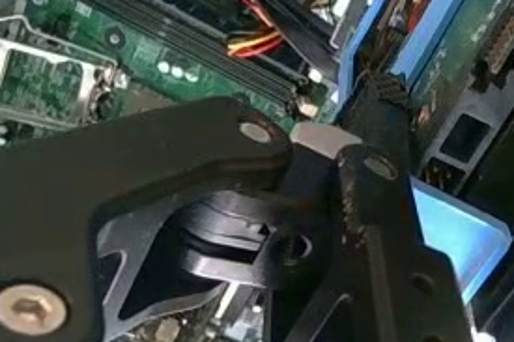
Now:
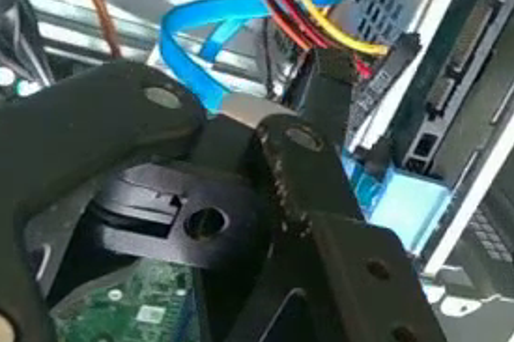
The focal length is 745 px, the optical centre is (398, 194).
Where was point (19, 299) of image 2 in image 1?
on the gripper
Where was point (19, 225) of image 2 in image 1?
on the gripper
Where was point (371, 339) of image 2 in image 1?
on the gripper
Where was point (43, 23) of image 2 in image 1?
out of view
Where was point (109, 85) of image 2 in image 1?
on the gripper
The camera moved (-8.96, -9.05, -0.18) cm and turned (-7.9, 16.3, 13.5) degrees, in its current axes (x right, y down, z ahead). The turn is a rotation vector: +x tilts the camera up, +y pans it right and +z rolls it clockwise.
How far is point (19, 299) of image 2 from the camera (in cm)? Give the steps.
Same point in image 1: it moves with the camera, so can't triangulate
Estimated depth ≈ 6.5 cm
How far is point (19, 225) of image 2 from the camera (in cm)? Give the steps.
Same point in image 1: it moves with the camera, so can't triangulate
Estimated depth ≈ 7.3 cm
